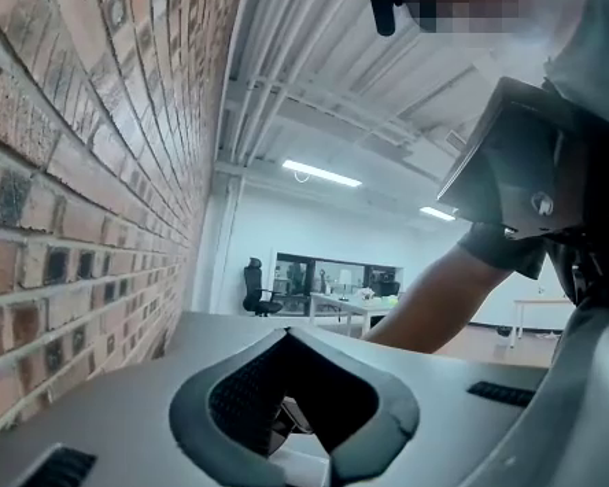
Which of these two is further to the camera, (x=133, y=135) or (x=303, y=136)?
(x=303, y=136)

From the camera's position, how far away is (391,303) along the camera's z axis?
7.757 ft

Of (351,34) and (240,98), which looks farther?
(240,98)

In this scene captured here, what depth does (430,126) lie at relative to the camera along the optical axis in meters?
2.23

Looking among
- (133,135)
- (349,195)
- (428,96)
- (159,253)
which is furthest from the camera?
(349,195)

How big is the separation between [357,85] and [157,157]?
7.268 feet

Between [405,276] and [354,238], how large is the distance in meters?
1.80

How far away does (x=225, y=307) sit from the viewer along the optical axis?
3309 mm

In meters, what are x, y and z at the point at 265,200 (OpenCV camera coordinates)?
(-0.733, -0.794, 3.765)

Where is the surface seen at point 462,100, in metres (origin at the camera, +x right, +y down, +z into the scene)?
(1.823, -1.533, 1.693)

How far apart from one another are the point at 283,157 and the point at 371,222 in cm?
259.4

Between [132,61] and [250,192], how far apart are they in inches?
141.61

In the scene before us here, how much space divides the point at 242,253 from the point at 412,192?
3618 mm

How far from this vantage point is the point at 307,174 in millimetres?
3544

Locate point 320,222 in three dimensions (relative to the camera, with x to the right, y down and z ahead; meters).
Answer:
(0.327, -0.422, 4.244)

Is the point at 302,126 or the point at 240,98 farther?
the point at 302,126

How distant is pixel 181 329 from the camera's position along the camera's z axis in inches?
32.68

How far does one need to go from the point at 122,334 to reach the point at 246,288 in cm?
320.3

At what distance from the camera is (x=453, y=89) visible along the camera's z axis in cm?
158.7

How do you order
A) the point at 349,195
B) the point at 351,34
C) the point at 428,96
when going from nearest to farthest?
the point at 351,34 → the point at 428,96 → the point at 349,195

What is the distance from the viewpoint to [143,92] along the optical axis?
264mm

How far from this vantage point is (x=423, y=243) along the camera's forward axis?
5407mm

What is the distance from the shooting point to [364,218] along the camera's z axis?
4681 mm
